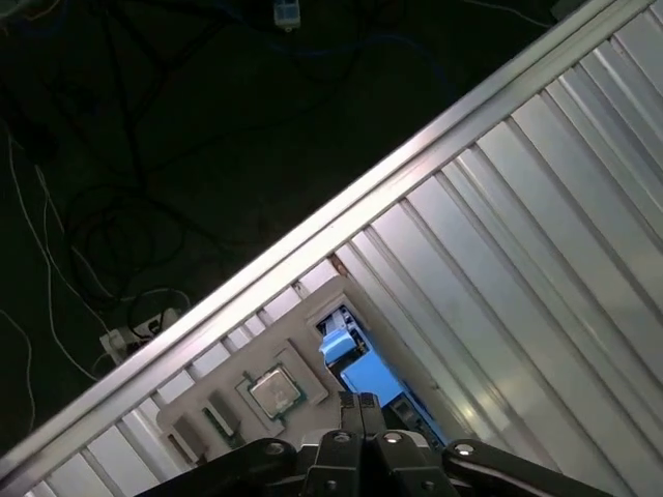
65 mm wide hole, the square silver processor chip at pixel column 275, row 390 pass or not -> yes
